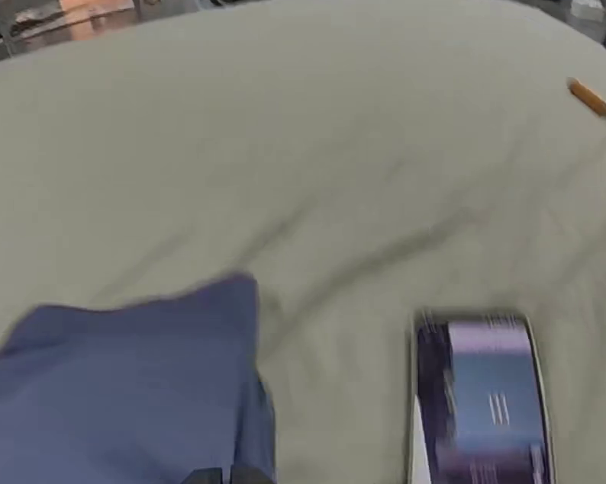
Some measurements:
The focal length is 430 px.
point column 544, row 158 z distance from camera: 37.2 centimetres
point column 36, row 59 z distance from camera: 84.0 centimetres
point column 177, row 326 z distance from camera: 23.8 centimetres
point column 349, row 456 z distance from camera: 19.1 centimetres
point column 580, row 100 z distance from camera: 48.2 centimetres
